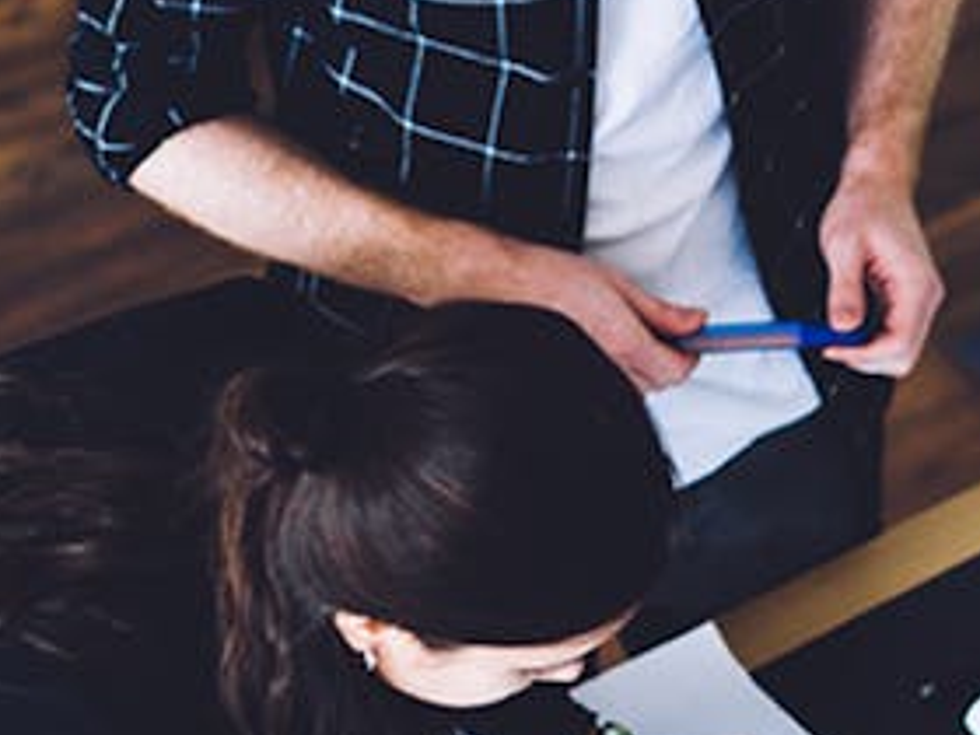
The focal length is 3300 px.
Prompt: Across, is the blue marker near column 771, row 337 bigger than 0.12 feet? Format: JSON
Response: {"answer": false}

Prompt: Estimate the actual length of the blue marker near column 771, row 337. (in feet) Format: JSON
Response: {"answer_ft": 0.4}

Prompt: What's the distance to the blue marker near column 771, row 337 from the camera position? (in feet) Format: JSON
Response: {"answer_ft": 7.1}

